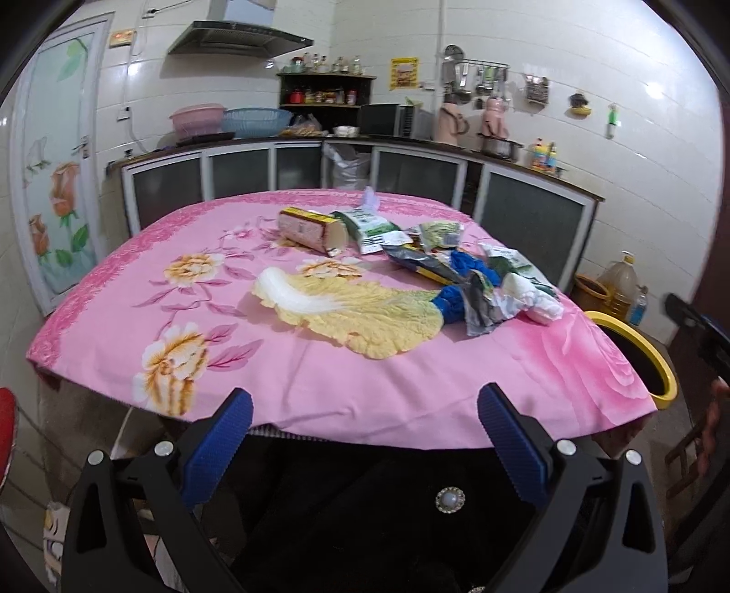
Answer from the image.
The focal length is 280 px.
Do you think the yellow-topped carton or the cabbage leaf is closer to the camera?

The cabbage leaf

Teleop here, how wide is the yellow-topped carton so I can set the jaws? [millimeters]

55 millimetres

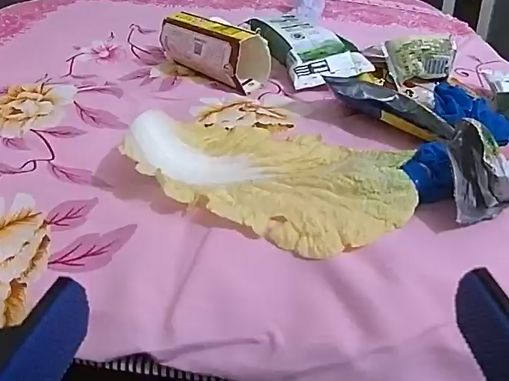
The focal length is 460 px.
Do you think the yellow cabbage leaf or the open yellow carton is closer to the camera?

The yellow cabbage leaf

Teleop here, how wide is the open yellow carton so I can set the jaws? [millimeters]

56 millimetres

